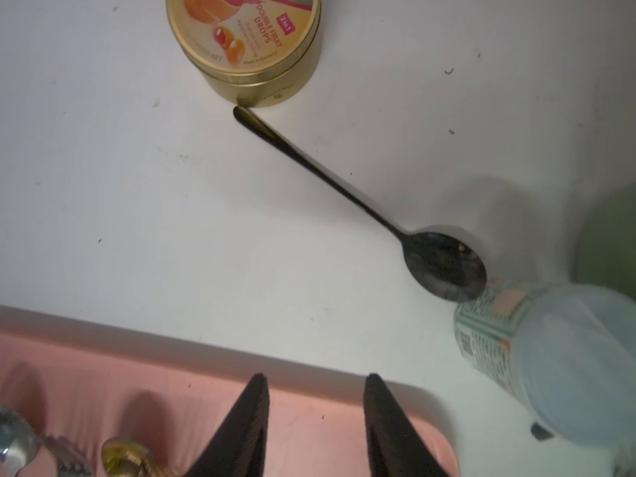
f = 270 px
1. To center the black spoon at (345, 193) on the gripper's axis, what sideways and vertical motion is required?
right by 2.0cm, up by 2.6cm
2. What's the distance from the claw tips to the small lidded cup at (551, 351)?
11.2cm
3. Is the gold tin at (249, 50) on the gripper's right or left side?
left
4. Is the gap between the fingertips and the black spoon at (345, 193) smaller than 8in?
yes
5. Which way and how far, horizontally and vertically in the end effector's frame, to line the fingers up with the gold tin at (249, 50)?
left by 4.3cm, up by 11.0cm
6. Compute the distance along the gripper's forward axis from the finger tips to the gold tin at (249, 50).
13.5cm
